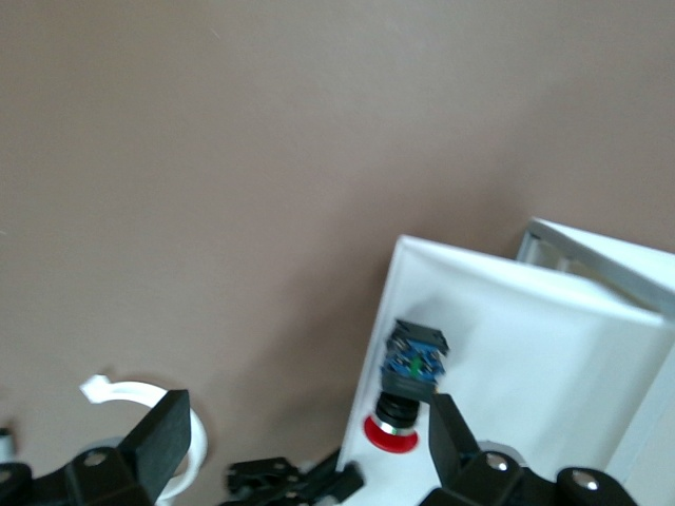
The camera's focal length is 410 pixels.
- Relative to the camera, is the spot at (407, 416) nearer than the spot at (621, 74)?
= yep
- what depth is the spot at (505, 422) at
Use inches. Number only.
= 10.5
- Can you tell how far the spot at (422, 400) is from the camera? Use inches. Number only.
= 9.4
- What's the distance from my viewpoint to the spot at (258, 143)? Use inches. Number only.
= 15.4
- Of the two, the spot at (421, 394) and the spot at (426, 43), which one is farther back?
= spot at (426, 43)
